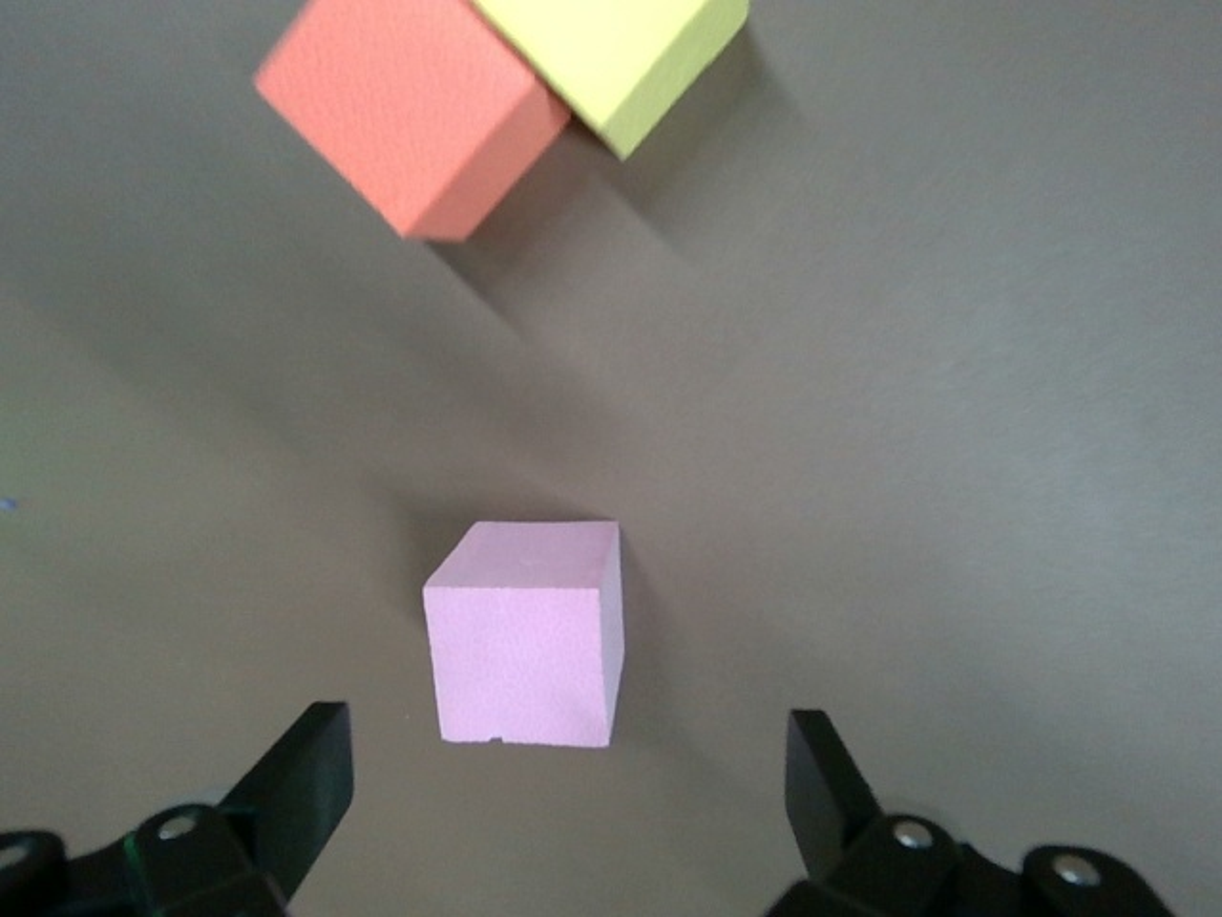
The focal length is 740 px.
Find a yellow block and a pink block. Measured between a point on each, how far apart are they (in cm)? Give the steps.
Yellow block: pixel (617, 58), depth ≈ 19.5 cm
Pink block: pixel (524, 606), depth ≈ 23.7 cm
Difference across the image ≈ 15.6 cm
Depth difference = 23.7 - 19.5 = 4.2 cm
Distance = √(difference across the image² + depth difference²) = √(15.6² + 4.2²) = 16.2 cm
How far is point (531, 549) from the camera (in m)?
0.27
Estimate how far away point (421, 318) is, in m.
0.28
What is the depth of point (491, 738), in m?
0.25
